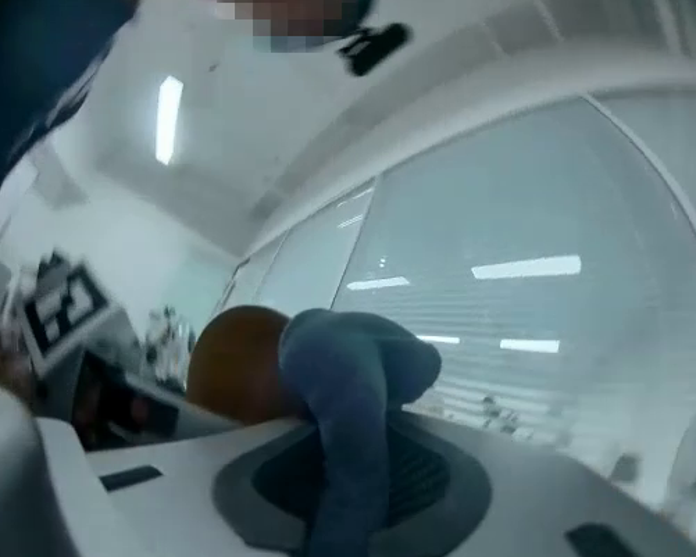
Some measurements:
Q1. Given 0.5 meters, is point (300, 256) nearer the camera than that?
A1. no

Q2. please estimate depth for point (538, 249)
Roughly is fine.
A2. 0.37 meters

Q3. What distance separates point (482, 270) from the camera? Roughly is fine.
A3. 0.45 meters

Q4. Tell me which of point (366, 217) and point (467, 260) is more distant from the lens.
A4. point (366, 217)

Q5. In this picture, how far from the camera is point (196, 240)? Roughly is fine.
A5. 2.71 meters

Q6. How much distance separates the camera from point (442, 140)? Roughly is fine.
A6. 0.86 meters

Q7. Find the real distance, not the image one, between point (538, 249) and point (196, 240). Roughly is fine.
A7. 3.55 meters

